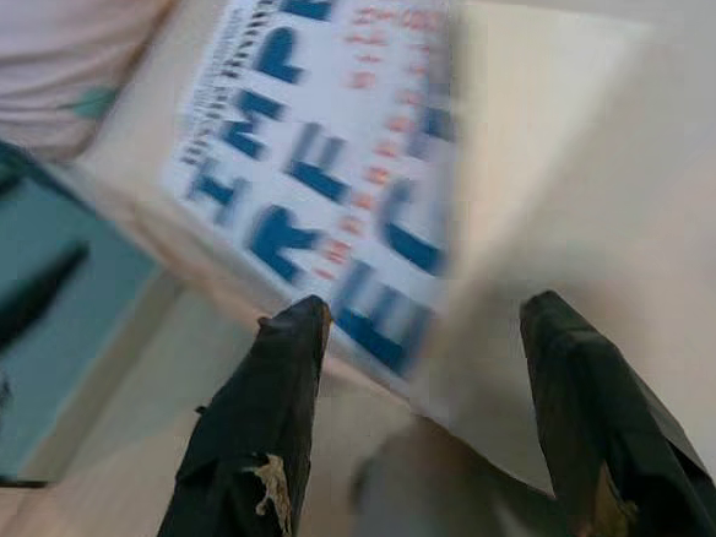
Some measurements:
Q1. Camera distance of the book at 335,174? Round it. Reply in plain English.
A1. In this image, the depth of the book at 335,174 is roughly 20 cm.

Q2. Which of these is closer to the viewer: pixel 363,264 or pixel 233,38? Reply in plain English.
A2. Looking at pixel 363,264 and pixel 233,38, what sits nearer the lens is pixel 363,264.

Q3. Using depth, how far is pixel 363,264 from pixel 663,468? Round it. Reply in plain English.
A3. Going straight from pixel 363,264 to pixel 663,468 covers 12 cm.

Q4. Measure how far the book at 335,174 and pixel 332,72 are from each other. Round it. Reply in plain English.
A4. Taking depth into account, the book at 335,174 and pixel 332,72 are 6 cm apart.

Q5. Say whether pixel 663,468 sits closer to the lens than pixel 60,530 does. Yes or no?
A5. yes

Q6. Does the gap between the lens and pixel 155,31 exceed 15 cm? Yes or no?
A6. yes

